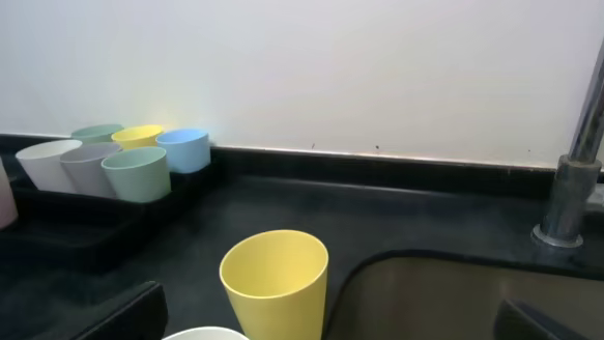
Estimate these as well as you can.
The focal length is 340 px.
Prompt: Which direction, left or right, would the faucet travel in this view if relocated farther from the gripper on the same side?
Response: right

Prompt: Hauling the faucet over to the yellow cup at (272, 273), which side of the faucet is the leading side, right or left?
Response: left

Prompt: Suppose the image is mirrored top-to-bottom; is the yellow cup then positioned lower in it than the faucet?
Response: no

